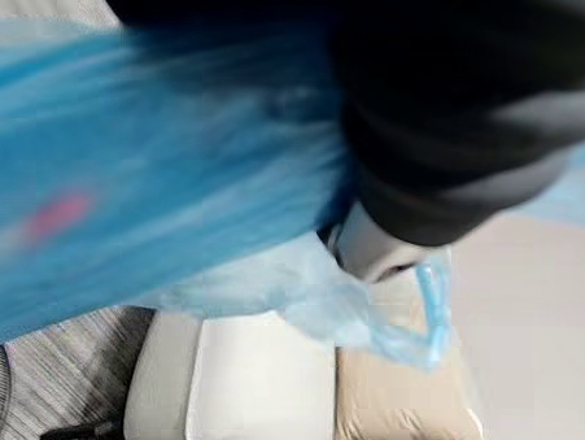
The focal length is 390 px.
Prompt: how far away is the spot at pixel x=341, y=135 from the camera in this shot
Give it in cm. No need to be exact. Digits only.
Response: 8

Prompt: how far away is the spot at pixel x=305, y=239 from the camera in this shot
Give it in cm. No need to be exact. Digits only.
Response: 11

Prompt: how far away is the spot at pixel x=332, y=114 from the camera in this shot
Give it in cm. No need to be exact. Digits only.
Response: 8

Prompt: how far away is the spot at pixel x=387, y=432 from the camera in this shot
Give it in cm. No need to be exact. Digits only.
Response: 88

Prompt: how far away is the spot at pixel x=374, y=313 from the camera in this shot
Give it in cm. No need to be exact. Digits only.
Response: 17

